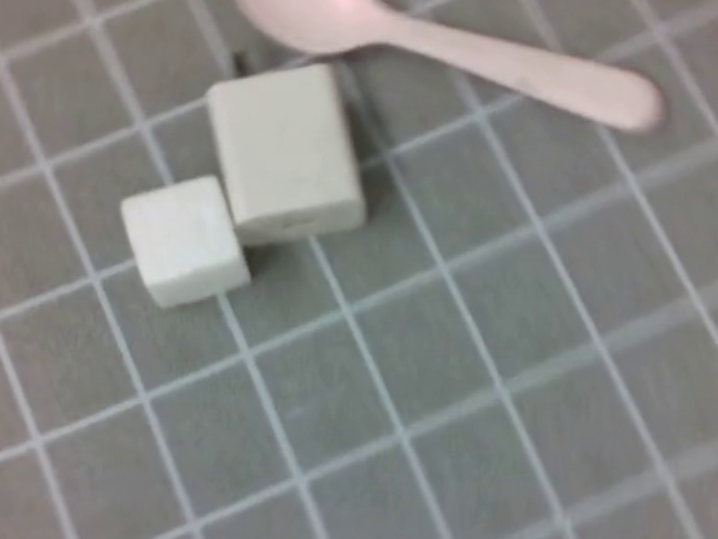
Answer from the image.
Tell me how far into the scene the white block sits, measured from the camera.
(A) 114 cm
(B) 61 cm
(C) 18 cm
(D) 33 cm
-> (D)
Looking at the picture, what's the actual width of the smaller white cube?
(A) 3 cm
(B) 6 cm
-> (A)
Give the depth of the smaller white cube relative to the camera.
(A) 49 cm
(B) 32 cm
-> (B)
